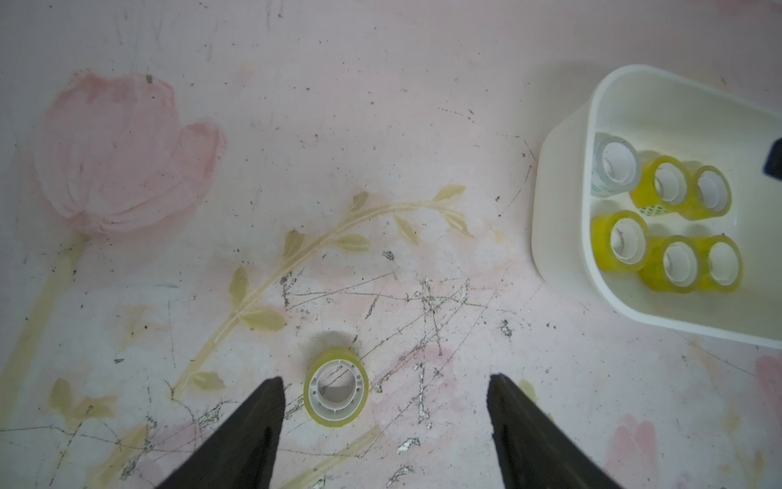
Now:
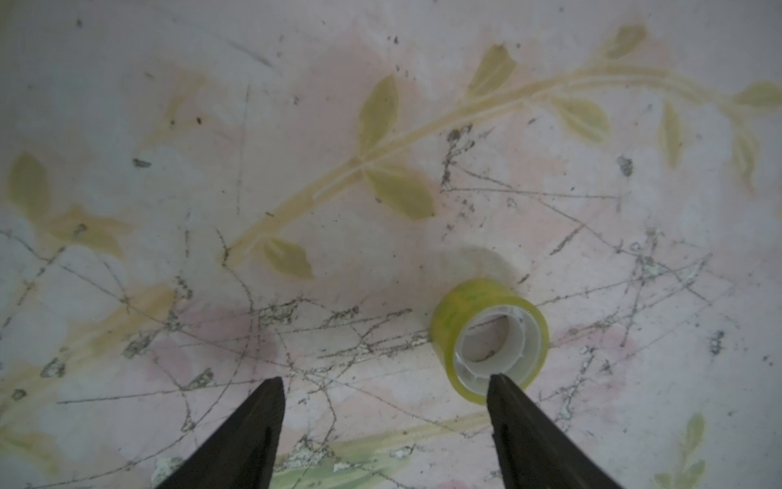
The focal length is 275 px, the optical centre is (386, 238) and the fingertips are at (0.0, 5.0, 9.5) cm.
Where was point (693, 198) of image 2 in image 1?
[439, 254]
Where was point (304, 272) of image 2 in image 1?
[220, 385]
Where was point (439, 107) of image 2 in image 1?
[270, 270]
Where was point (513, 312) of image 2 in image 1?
[343, 363]
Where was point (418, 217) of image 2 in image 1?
[278, 329]
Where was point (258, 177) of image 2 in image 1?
[182, 343]
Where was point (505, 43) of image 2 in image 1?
[295, 228]
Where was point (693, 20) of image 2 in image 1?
[391, 178]
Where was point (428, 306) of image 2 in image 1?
[301, 378]
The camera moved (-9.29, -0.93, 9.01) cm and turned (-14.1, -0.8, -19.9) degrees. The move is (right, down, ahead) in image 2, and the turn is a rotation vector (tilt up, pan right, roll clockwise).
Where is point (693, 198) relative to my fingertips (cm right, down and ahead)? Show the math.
In image 1: (439, 254)
Lens distortion: small
Without the rotation = (439, 254) rotated by (14.1, 0.8, 19.9) degrees = (446, 205)
Disparity in x = 446 - 693 = -247 px
Pixels from centre = 446 - 386 = 60 px
Depth = (focal length * move right - pixels from centre * move ahead) / disparity = (275 * (-9.29) - 60 * 9.01) / (-247) = (-2554.75 - 540.6) / (-247) = -3095.35 / (-247) = 12.5 cm
Right of the camera = (x - centre x) * depth / focal length = (693 - 386) * 12.5 / 275 = 14.0 cm
Down from the camera = (y - centre y) * depth / focal length = (198 - 238) * 12.5 / 275 = -1.8 cm
Offset = (right, down, depth) - fingertips = (14.0, -1.8, 12.5) - (0.0, 5.0, 9.5) = (14.0, -6.8, 3.0) cm
Would the fingertips close on that exact spot? no
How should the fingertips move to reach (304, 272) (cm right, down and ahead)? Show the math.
In image 1: (220, 385)
Lens distortion: small
Without the rotation = (220, 385) rotated by (14.1, 0.8, 19.9) degrees = (210, 250)
Disparity in x = 210 - 304 = -94 px
Pixels from centre = 210 - 386 = -176 px
Depth = (focal length * move right - pixels from centre * move ahead) / disparity = (275 * (-9.29) - (-176) * 9.01) / (-94) = (-2554.75 - (-1585.76)) / (-94) = -968.99 / (-94) = 10.3 cm
Right of the camera = (x - centre x) * depth / focal length = (304 - 386) * 10.3 / 275 = -3.1 cm
Down from the camera = (y - centre y) * depth / focal length = (272 - 238) * 10.3 / 275 = 1.3 cm
Offset = (right, down, depth) - fingertips = (-3.1, 1.3, 10.3) - (0.0, 5.0, 9.5) = (-3.1, -3.7, 0.8) cm
Would the fingertips close on that exact spot? no
